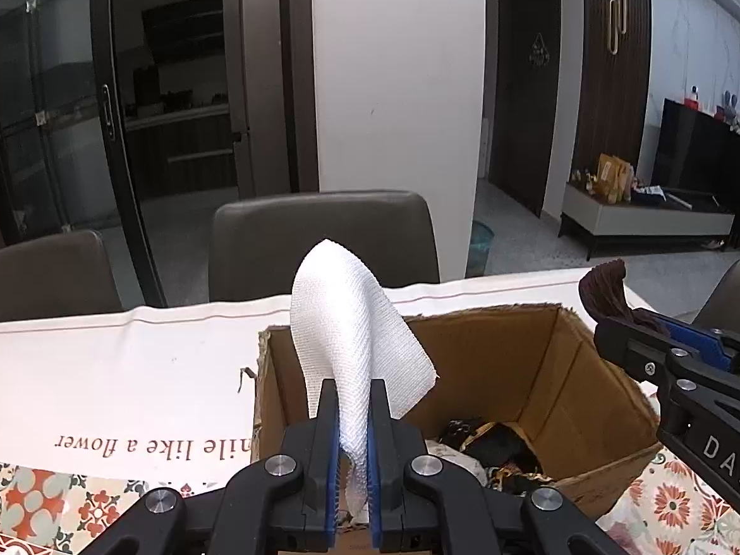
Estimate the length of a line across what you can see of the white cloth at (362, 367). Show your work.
Actual size ~ 4.7 cm
Endpoints: (306, 391), (420, 344)
Size in the image = sqrt((420 - 306)**2 + (391 - 344)**2) = 123 px
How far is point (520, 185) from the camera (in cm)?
294.6
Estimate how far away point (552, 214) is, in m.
2.53
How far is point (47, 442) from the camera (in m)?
0.32
